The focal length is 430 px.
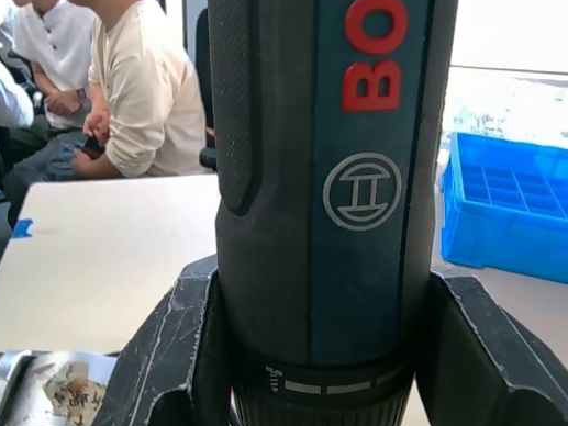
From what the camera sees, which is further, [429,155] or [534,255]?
[534,255]

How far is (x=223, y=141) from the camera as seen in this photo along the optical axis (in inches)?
2.55

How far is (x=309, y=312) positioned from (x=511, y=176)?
0.658 meters

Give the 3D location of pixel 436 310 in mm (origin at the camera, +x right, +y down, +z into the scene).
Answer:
(27, 17, 74)

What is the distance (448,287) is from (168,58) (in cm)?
104.7

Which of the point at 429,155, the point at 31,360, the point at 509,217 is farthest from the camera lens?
the point at 509,217

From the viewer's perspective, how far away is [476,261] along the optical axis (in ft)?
1.543

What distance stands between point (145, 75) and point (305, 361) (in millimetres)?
1004

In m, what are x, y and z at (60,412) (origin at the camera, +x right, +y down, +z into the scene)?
(-0.105, 0.094, 0.199)

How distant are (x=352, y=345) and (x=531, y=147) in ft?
2.193

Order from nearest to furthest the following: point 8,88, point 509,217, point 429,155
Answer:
point 429,155
point 509,217
point 8,88

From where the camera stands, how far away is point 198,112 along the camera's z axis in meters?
1.108

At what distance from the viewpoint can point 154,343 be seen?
0.206 feet

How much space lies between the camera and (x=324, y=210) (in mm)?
60

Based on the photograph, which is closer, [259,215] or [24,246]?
[259,215]

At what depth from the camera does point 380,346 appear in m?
0.071

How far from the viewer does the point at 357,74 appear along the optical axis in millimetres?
56

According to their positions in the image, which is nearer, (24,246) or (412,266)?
(412,266)

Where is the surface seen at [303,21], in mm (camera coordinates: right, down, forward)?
(3, -25, 55)

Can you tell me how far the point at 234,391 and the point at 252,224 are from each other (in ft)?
0.122

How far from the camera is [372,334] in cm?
6.9

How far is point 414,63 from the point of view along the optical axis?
5.8 centimetres

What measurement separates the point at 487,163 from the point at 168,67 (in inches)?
28.93
